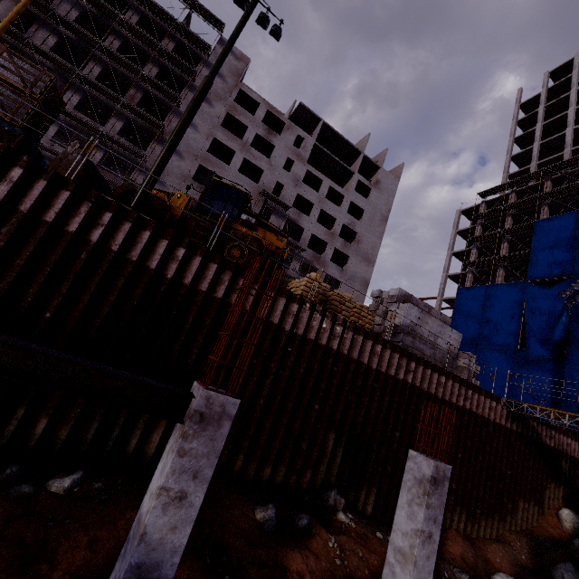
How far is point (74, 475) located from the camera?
6.16 metres

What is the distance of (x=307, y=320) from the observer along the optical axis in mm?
9961

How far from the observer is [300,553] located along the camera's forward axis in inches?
252

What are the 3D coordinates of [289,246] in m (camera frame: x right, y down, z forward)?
(-0.06, -5.52, 37.19)

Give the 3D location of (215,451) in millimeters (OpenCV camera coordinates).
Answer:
(-1020, 2246, 4004)

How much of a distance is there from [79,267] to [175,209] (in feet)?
18.4

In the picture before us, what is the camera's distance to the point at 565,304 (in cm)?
2384

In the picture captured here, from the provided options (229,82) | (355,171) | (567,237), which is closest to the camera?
(567,237)

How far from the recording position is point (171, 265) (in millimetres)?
8188

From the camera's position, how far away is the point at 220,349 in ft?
14.3

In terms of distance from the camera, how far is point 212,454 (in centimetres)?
398

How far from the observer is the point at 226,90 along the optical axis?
116 ft

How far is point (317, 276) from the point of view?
11898 mm

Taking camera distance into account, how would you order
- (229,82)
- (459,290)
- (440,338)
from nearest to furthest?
(440,338) → (229,82) → (459,290)

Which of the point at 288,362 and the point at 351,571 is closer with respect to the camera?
the point at 351,571

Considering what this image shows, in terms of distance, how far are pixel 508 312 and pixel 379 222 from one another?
20857mm

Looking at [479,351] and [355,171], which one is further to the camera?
[355,171]

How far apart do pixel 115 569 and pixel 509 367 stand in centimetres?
3695

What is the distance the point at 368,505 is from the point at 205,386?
9869 millimetres

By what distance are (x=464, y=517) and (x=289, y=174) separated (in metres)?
36.8

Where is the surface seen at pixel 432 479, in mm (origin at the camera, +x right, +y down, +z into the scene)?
(2881, 3808, 5816)

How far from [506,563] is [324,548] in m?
10.6

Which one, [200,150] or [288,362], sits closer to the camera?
[288,362]
